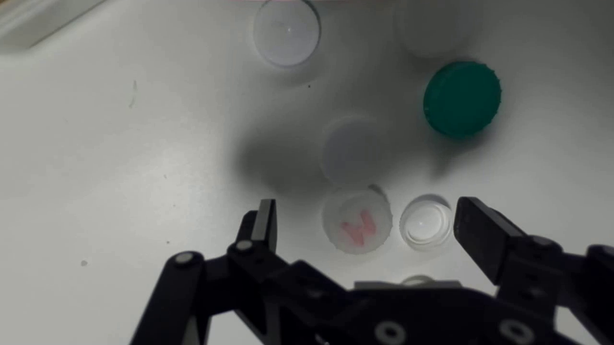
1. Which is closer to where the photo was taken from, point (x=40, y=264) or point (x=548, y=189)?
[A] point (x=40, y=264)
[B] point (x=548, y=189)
[A] point (x=40, y=264)
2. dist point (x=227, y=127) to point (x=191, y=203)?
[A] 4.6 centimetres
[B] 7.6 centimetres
[A] 4.6 centimetres
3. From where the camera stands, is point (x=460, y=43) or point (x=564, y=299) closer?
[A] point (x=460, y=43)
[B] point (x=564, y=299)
[B] point (x=564, y=299)
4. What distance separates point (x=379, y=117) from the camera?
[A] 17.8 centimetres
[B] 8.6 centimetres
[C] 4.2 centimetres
[A] 17.8 centimetres
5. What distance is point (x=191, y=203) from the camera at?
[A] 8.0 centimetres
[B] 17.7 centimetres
[B] 17.7 centimetres
